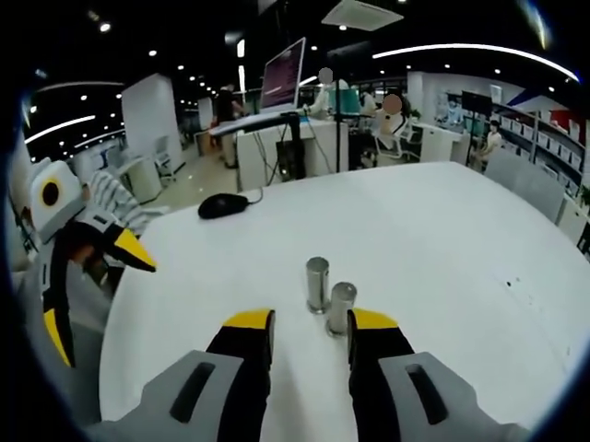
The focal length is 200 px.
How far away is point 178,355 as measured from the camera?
0.447 ft

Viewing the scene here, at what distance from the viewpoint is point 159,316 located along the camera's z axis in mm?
174

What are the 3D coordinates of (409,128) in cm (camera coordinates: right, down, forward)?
(185.5, -170.6, 279.6)

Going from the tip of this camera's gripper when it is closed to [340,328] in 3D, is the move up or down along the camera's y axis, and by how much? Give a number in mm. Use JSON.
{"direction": "down", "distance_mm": 31}

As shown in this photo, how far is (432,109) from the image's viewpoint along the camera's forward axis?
146.94 inches

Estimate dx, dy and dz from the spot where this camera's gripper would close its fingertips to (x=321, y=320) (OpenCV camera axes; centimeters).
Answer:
(1.2, 3.6, 5.5)

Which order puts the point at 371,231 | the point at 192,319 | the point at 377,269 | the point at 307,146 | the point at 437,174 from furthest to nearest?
1. the point at 307,146
2. the point at 437,174
3. the point at 371,231
4. the point at 377,269
5. the point at 192,319

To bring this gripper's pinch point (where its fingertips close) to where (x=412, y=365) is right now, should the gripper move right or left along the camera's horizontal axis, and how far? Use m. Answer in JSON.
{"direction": "right", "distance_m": 0.029}

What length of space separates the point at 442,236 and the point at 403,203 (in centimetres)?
11.7

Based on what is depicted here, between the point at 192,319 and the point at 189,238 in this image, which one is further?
the point at 189,238

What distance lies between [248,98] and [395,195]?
5.27 metres

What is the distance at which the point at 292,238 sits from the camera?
0.971ft

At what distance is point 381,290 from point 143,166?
3.38m

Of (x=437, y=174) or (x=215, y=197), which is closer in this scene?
(x=215, y=197)

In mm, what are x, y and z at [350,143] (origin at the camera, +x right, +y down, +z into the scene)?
(523, -932, 2054)

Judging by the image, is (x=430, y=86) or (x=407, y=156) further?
(x=430, y=86)

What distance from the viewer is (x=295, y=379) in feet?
0.42

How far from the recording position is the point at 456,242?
255mm

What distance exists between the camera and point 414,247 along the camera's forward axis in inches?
10.20

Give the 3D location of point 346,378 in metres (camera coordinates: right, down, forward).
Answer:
(0.035, 0.132, 0.126)

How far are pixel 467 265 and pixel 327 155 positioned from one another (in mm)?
1863

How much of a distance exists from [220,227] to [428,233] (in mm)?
365

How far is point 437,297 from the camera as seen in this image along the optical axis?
0.594 feet

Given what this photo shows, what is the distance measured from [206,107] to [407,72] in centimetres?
575.5

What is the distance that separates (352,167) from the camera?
2200mm

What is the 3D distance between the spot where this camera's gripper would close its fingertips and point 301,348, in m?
0.06

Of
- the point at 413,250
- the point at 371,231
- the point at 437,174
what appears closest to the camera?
the point at 413,250
